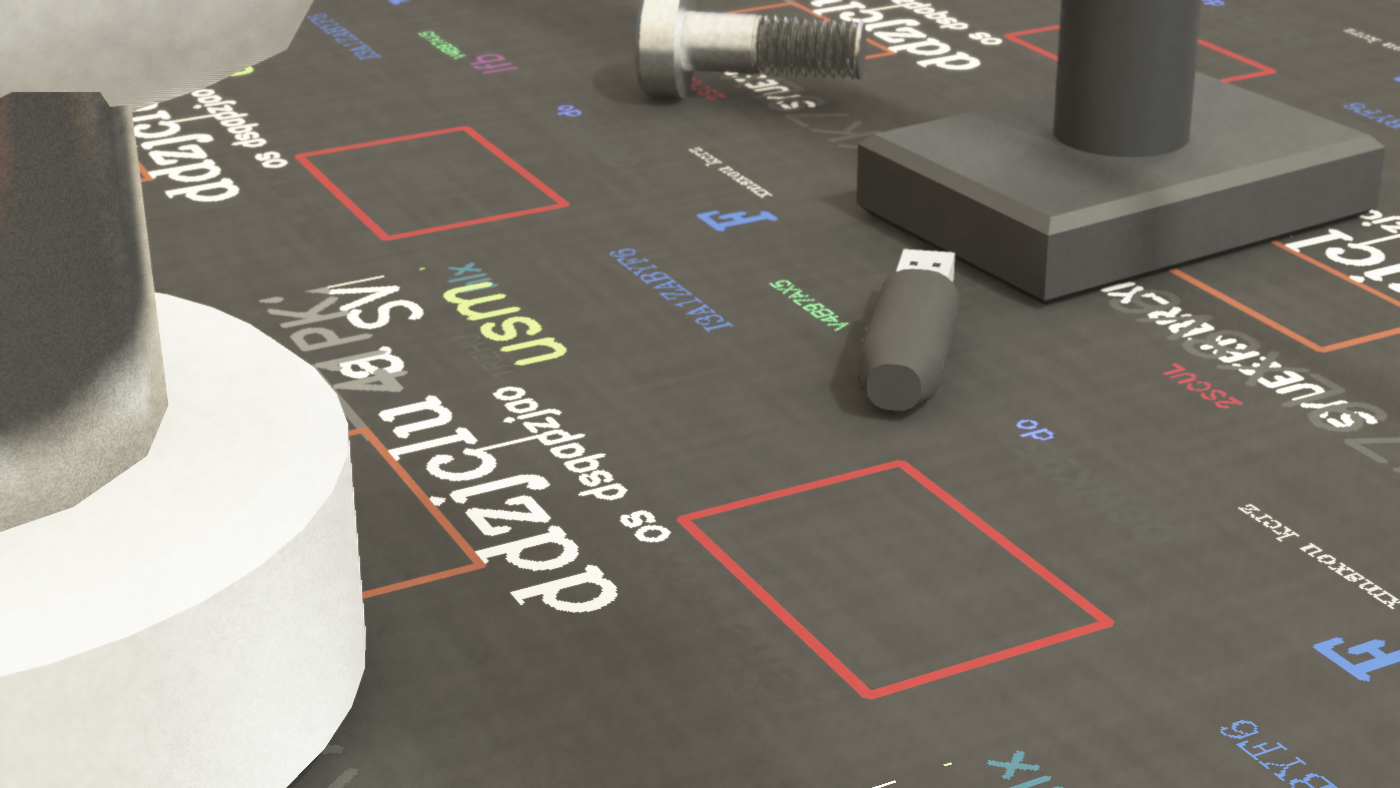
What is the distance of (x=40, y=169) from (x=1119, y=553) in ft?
0.470

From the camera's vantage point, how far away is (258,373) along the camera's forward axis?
0.841ft

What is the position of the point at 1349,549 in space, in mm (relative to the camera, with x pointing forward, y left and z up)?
(288, -83, -20)

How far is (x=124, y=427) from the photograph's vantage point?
9.20 inches

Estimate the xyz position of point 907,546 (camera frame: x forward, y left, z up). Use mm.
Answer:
(290, -27, -20)

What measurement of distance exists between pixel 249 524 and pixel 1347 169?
0.739 feet

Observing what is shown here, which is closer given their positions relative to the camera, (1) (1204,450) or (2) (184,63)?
(2) (184,63)

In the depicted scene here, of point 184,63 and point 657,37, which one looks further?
point 657,37

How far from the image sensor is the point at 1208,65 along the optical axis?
0.470 meters

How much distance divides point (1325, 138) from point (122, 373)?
22.9cm

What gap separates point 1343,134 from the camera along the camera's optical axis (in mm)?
386

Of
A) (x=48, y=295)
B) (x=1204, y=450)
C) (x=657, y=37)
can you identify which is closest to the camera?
(x=48, y=295)

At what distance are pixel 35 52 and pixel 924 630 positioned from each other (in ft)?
0.408

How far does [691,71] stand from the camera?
1.503 feet

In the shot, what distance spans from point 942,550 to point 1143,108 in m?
0.116

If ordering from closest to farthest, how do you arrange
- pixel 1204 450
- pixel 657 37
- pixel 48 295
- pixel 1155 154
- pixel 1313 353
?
1. pixel 48 295
2. pixel 1204 450
3. pixel 1313 353
4. pixel 1155 154
5. pixel 657 37

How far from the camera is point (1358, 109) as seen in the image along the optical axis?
444 mm

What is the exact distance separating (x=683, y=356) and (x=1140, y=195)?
0.079 m

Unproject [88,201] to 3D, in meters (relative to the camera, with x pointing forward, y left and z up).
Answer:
(0.222, 0.060, 0.019)

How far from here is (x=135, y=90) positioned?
22.6 cm

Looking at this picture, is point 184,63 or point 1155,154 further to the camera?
point 1155,154

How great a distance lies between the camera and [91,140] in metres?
0.221

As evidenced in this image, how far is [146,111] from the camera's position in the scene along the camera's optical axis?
17.70 inches
